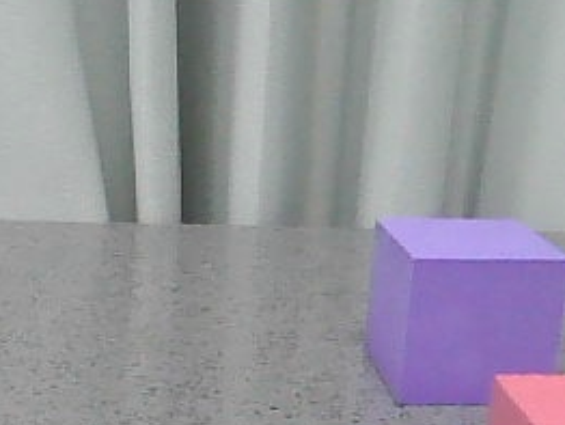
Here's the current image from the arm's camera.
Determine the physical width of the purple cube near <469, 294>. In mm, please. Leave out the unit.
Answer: 81
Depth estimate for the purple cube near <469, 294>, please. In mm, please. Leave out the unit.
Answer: 397
